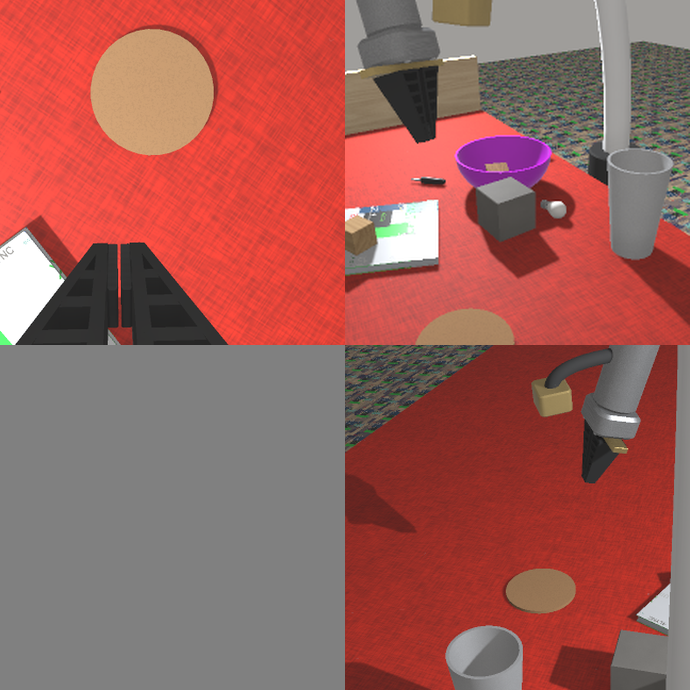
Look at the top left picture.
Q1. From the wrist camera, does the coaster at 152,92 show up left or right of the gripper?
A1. right

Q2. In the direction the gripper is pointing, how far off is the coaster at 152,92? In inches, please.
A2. about 7 in

